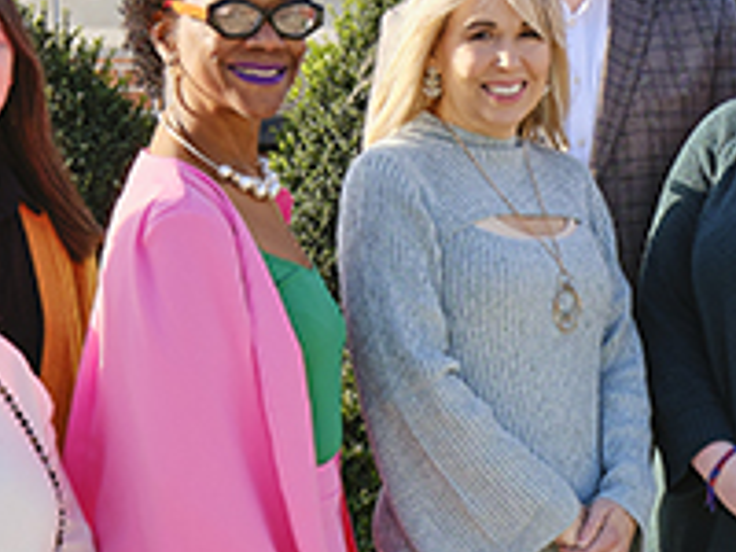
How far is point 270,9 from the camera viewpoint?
2.98 m

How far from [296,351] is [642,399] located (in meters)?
0.62

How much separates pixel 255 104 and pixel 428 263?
1.09ft

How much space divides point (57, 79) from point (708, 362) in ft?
8.94

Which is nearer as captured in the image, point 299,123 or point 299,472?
point 299,472

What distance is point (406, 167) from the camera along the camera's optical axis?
10.0 feet

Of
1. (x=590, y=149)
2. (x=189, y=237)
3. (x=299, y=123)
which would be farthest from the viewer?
(x=299, y=123)

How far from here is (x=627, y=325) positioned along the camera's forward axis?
3172 millimetres

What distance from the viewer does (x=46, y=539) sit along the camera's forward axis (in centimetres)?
271

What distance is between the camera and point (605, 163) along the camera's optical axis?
12.0 feet

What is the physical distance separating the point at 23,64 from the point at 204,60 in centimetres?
46

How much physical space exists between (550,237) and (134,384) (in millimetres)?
686

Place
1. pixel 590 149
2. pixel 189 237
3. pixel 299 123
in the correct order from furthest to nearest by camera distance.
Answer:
pixel 299 123, pixel 590 149, pixel 189 237

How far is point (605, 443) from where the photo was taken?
3122mm

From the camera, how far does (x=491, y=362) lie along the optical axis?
120 inches

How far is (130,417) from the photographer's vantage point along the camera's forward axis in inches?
109

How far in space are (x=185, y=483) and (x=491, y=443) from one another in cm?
46

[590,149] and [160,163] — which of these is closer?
[160,163]

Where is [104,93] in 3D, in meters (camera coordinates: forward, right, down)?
(5.63, -0.68, -0.48)

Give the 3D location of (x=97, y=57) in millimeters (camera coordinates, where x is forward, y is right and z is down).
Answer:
(5970, -746, -609)

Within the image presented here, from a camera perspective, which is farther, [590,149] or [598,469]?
[590,149]

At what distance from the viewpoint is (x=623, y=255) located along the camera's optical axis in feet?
12.0

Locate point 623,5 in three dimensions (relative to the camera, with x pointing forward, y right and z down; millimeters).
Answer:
(3719, 455, -480)
